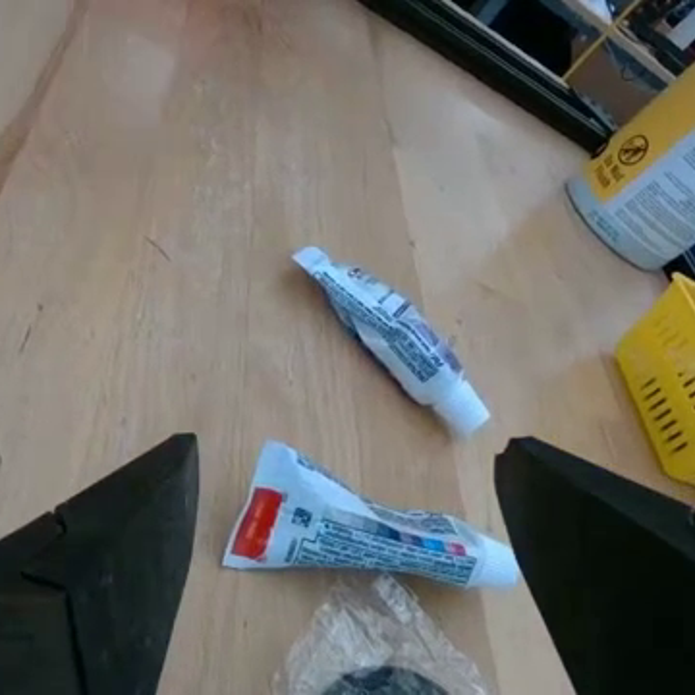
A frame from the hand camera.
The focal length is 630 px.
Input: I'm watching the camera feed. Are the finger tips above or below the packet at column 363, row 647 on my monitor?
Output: Above.
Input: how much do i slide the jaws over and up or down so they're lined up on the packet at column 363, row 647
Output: Right by 1.2 cm, down by 8.5 cm.
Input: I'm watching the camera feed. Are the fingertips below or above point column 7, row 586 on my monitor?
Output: Above.
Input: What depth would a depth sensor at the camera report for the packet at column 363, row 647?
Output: 17.7 cm.
